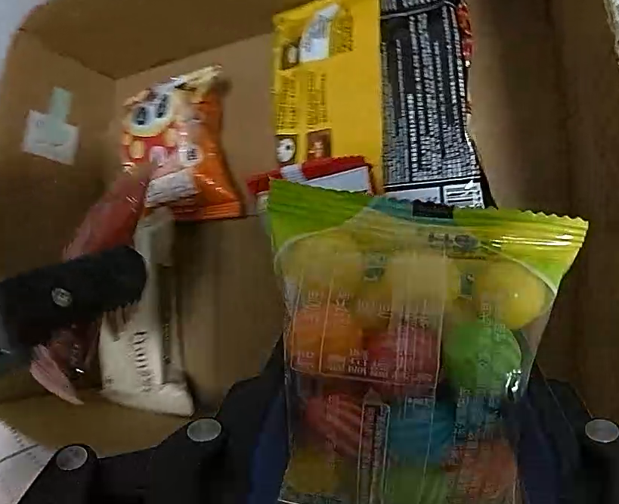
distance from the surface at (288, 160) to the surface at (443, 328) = 5.4 in.
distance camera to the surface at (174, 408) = 9.7 in.
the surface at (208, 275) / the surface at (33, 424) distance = 5.4 in.
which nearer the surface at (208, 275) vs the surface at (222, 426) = The surface at (222, 426).
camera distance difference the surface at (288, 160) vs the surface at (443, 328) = 4.6 in.
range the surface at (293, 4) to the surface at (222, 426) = 9.2 in.
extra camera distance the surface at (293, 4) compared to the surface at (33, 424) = 1.3 in.
